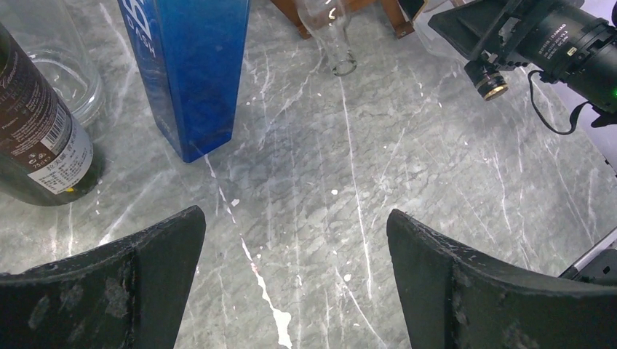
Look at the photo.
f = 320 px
(1) Is the fingertip distance to the wine bottle @ 50,156 shorter than 9.5 cm?
Solution: no
(2) can u tell if the blue bottle @ 187,33 is left or right of gripper
Solution: left
(3) Measured only along the gripper's pointing direction, how far away from the fingertips is the blue bottle @ 187,33?
Solution: approximately 9.5 cm
